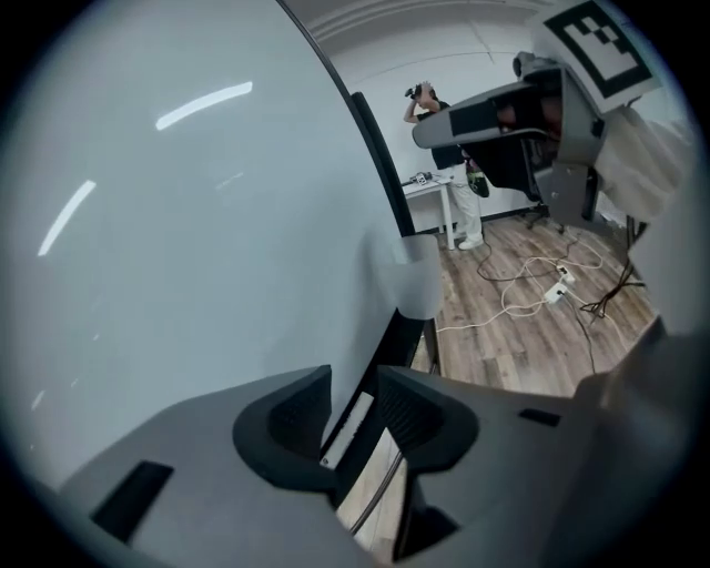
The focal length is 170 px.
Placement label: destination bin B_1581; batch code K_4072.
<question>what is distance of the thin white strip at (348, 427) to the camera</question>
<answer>That's 15.5 centimetres.</answer>
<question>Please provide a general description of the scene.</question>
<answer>A gripper is positioned in front of a large, glossy white board with a dark frame in an indoor room. In the background, a person in a dark top and light trousers stands beside a white table with both arms raised towards the head. Cables and power strips lie on the wood-patterned floor, and another device bearing a black-and-white square marker is visible at the upper right.</answer>
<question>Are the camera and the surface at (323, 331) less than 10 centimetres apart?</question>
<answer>no</answer>
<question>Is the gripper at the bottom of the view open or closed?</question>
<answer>It is open.</answer>
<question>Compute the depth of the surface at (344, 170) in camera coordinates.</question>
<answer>Looks like 16.7 centimetres.</answer>
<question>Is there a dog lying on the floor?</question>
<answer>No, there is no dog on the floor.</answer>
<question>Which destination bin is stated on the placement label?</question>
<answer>B_1581</answer>
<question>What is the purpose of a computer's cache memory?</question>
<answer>Cache memory stores frequently used data so that the processor can access it more quickly.</answer>
